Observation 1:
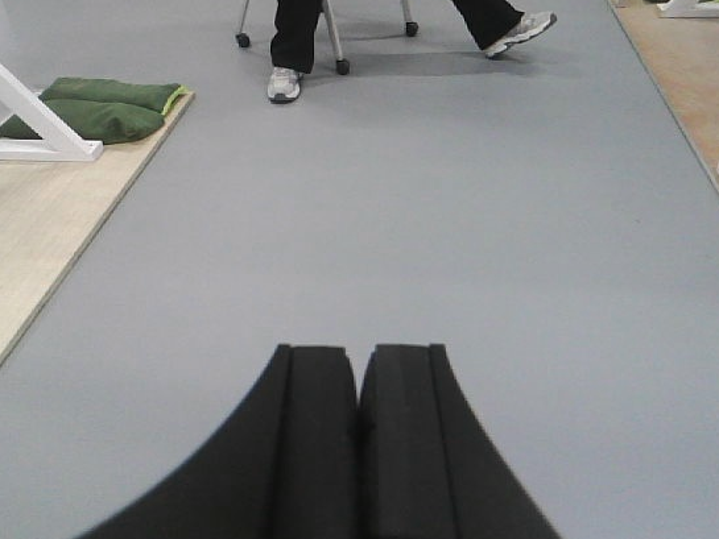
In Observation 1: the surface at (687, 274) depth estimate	5 feet
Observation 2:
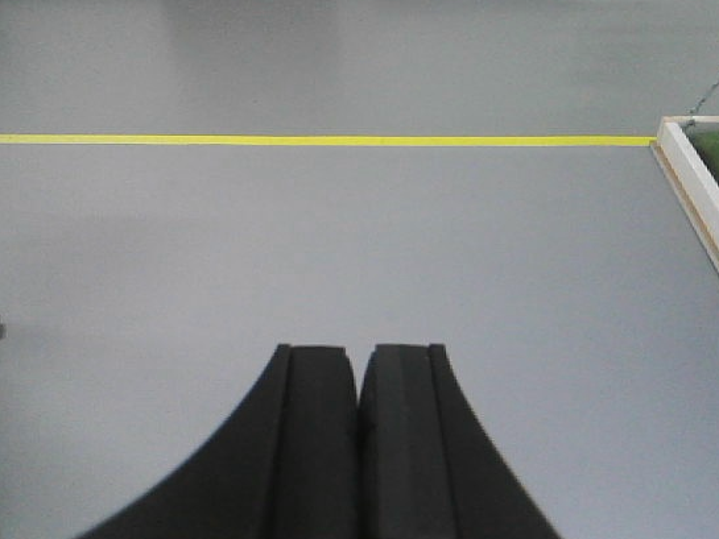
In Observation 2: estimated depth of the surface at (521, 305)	4 feet
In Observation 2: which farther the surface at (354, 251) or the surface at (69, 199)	The surface at (69, 199)
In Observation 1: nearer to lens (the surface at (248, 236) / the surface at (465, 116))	The surface at (248, 236)
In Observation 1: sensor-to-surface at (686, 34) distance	8 feet
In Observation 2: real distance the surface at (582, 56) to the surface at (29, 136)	6 feet
